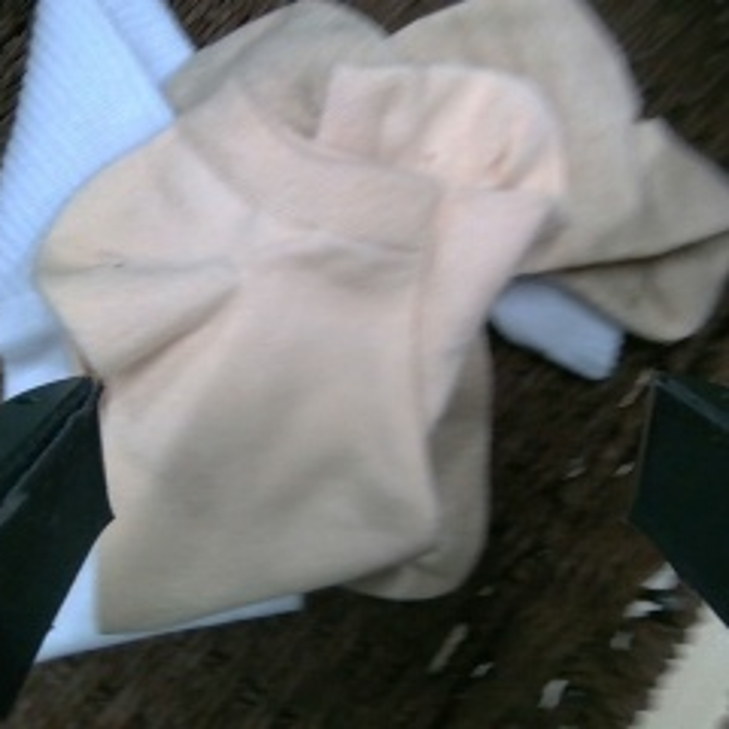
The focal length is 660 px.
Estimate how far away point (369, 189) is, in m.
0.17
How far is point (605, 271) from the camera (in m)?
0.18
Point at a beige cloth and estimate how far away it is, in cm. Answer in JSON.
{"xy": [280, 259], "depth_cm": 16.1}
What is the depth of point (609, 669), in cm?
13.6
